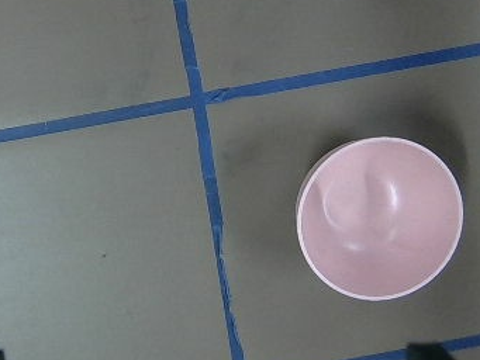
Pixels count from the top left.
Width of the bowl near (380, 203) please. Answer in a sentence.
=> The width of the bowl near (380, 203) is 11.9 centimeters.
